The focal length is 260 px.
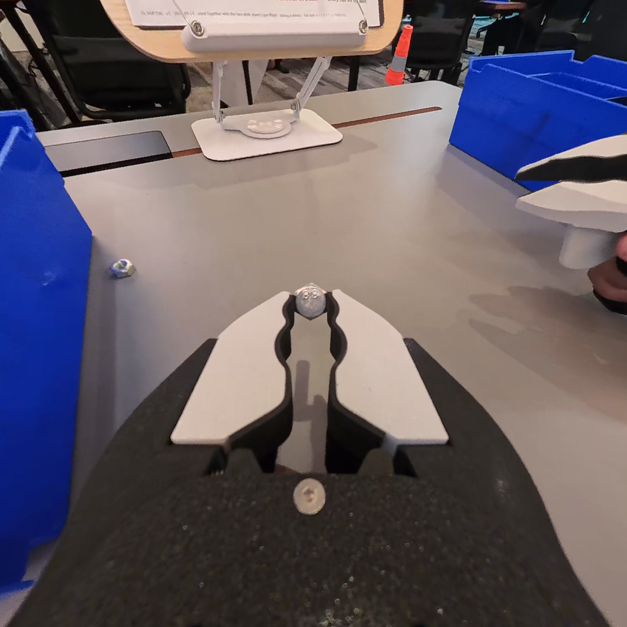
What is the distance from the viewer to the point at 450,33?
209.2 cm

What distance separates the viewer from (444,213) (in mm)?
316

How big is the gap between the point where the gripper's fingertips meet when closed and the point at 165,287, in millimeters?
159

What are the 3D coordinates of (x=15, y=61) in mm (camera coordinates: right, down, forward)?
(-1932, -1635, 1707)

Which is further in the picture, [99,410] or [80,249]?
[80,249]

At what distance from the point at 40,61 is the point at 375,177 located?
245.3 centimetres

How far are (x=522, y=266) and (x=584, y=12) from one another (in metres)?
3.878

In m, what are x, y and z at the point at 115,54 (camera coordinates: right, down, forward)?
(-0.864, -1.131, 1.147)

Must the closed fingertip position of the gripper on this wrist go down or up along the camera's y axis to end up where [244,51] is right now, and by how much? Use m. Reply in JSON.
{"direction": "up", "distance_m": 0.278}

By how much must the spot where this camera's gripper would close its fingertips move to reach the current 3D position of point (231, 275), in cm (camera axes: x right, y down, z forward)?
(-7.6, -2.6, 10.1)

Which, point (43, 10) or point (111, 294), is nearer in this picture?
point (111, 294)

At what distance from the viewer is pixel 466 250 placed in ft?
0.904

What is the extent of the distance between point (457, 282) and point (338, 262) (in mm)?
113

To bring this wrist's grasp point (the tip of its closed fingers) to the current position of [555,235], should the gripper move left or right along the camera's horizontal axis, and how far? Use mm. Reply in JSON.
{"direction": "right", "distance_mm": 273}

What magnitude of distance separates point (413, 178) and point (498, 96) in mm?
141

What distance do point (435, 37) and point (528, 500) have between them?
3.183m

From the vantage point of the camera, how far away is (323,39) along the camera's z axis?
1.000ft

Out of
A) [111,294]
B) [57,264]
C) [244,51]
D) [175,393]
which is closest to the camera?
[175,393]

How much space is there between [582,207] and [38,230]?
1.109 ft

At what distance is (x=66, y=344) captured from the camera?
0.570 feet

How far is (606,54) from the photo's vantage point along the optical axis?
1.476 metres

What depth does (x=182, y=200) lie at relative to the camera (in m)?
0.317

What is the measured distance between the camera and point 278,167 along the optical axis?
37.4 cm

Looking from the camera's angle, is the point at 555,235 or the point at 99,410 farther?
the point at 555,235

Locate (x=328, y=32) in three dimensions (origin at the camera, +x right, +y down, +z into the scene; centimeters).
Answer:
(1.7, -31.8, 29.8)

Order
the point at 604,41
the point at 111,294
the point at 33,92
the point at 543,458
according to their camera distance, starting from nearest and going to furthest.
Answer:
the point at 543,458
the point at 111,294
the point at 604,41
the point at 33,92

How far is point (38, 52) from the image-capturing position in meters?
1.544
